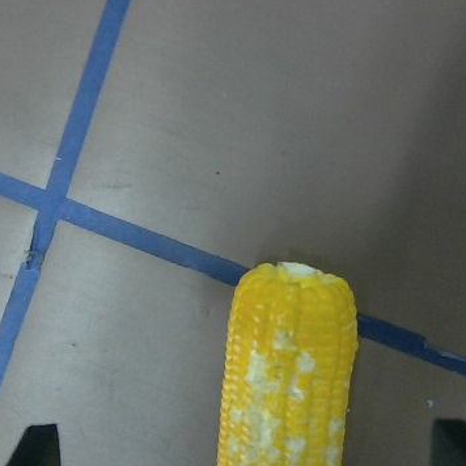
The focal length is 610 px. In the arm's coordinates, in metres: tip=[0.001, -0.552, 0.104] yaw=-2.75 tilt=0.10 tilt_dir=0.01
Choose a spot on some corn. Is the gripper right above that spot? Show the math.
Corn: at (292, 339)
Where the gripper would land: (245, 354)
Error right in the image ≈ 0.017 m
Error up in the image ≈ 0.007 m
Image right, in the arm's axes = (cos(yaw), sin(yaw)) = (cos(-2.75), sin(-2.75)) = (-0.924, -0.382)
Image up, in the arm's axes = (-sin(yaw), cos(yaw)) = (0.382, -0.924)
Move = error right · image right + error up · image up = 0.017 · (-0.924, -0.382) + 0.007 · (0.382, -0.924) = (-0.013, -0.013) m
New position = tip + move = (0.001, -0.552) + (-0.013, -0.013) = (-0.012, -0.565) m
Length of the move = √((-0.013)² + (-0.013)²) = 0.018 m
Lined up (within 0.02 m)? 0.018 < 0.02, so yes
